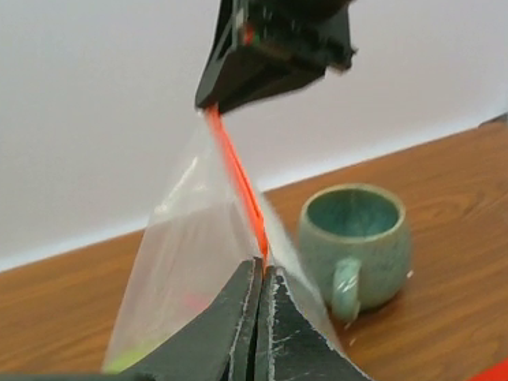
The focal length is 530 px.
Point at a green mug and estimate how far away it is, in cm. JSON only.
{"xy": [353, 250], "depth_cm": 44.0}
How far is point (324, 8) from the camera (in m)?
0.296
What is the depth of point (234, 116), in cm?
63.7
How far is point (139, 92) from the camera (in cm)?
57.0
